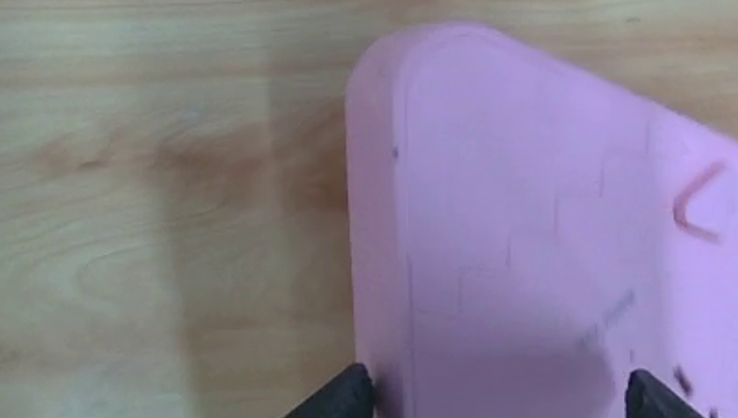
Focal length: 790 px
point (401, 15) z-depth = 7 inches
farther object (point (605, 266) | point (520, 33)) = point (520, 33)
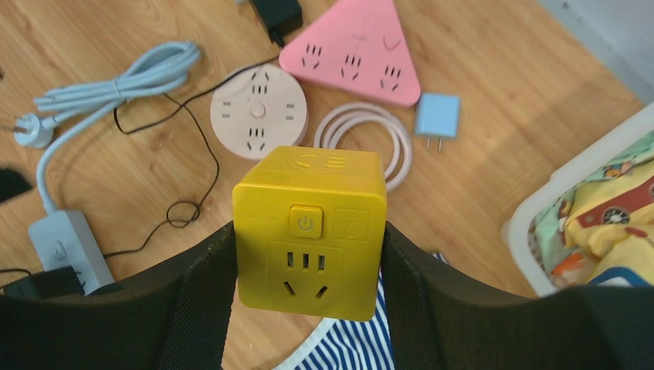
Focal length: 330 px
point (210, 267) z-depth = 4 inches
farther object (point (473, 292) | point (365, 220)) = point (365, 220)
